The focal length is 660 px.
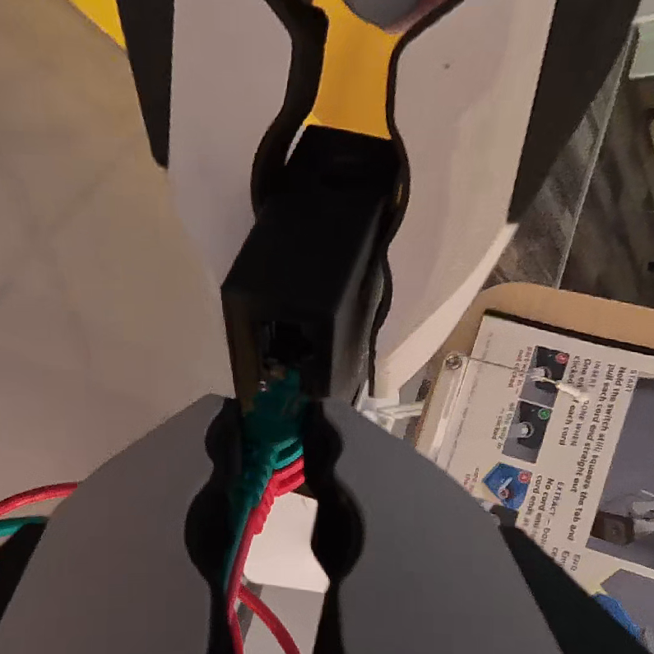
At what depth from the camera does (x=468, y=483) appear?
1.511 feet

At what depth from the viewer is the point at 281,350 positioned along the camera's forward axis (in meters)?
0.141

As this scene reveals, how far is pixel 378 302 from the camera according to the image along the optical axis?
167mm

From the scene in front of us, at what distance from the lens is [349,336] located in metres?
0.143

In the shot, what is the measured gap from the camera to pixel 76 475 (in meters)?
0.398

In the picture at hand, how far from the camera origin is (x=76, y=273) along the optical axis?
0.394 m

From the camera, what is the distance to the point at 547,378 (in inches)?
18.82

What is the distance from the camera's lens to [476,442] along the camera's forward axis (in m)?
0.469
